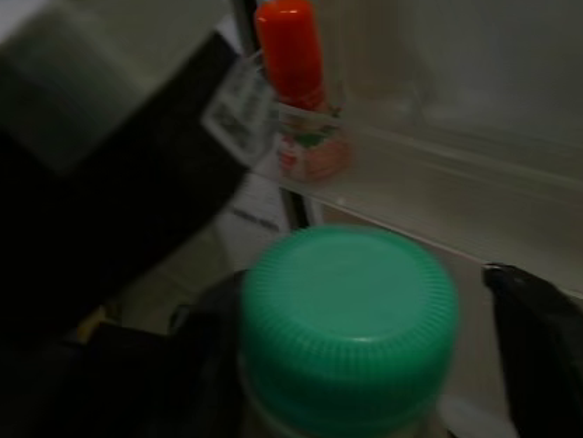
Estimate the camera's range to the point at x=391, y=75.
11.7 in
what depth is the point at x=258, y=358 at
3.1 in
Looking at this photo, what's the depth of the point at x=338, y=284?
3.0 in
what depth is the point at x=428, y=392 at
2.7 in
